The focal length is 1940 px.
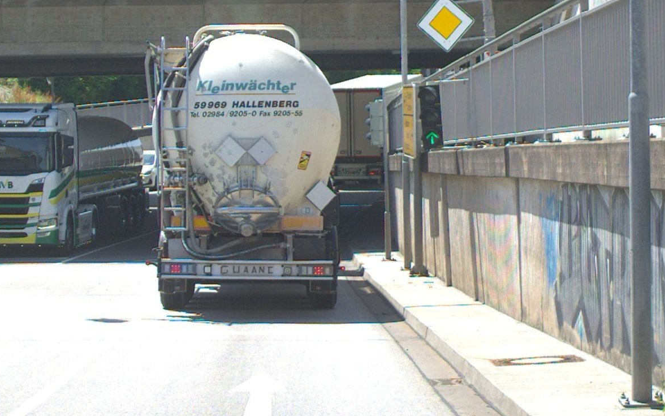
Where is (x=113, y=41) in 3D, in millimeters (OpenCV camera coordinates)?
(-5425, -4091, 47999)

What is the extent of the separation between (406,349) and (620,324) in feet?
14.6

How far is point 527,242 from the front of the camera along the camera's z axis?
72.7 ft

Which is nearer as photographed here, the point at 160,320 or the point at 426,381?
the point at 426,381

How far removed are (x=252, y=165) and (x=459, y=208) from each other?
6327 millimetres

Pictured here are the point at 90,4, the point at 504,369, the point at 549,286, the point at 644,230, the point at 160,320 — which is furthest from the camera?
the point at 90,4

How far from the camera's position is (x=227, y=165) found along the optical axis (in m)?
24.9

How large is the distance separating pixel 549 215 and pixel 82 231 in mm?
26460

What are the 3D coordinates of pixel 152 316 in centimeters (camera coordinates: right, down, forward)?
(-240, 143, 2570)

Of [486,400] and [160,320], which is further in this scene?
[160,320]

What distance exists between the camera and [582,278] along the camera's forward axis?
18.0 metres

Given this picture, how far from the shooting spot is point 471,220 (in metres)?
29.4

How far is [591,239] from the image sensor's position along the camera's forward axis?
1749cm

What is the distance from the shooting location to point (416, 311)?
85.5 ft

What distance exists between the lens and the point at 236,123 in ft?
81.5

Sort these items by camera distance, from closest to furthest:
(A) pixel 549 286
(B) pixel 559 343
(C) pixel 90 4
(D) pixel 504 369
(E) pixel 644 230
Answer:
1. (E) pixel 644 230
2. (D) pixel 504 369
3. (B) pixel 559 343
4. (A) pixel 549 286
5. (C) pixel 90 4

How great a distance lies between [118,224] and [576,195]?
107 ft

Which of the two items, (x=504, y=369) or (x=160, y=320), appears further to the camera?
(x=160, y=320)

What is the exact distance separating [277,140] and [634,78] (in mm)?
9823

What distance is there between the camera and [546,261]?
68.1ft

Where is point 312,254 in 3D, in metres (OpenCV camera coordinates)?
(-0.25, 0.60, 25.15)

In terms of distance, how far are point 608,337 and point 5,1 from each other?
3219 cm

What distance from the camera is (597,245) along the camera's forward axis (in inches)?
668
